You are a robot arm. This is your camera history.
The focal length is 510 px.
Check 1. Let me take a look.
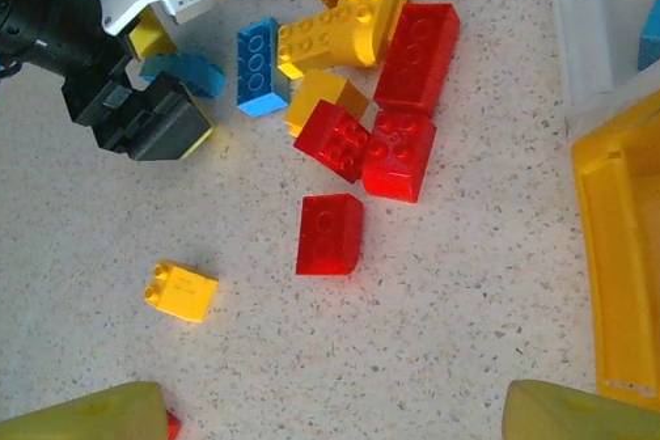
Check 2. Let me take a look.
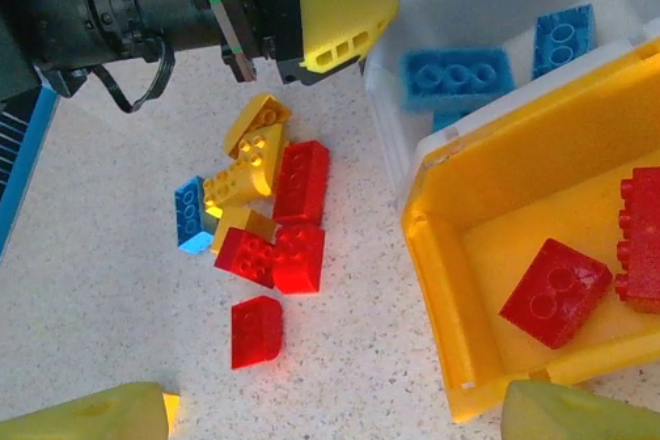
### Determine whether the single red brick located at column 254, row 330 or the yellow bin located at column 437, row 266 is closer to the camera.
the yellow bin

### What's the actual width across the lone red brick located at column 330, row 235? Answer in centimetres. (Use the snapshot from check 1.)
3.6 centimeters

